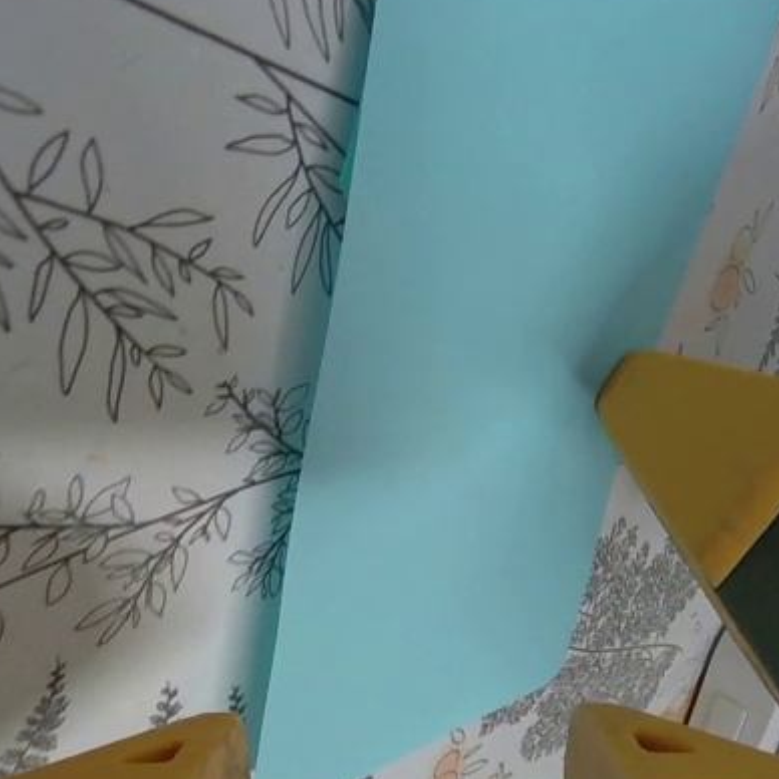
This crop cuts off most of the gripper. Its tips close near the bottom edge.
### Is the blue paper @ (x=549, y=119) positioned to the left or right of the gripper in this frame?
Right.

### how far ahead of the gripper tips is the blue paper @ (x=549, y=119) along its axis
57 mm.

